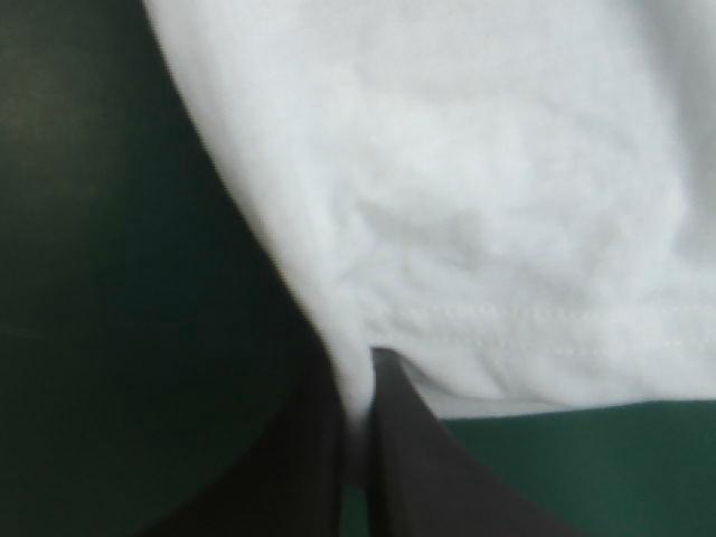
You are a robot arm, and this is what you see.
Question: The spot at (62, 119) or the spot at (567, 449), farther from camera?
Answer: spot at (567, 449)

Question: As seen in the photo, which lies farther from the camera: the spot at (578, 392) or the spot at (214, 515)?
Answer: spot at (578, 392)

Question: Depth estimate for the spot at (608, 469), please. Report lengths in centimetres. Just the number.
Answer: 13.6

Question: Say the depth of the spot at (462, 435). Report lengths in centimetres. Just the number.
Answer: 13.0

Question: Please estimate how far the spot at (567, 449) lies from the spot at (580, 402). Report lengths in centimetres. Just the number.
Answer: 1.7

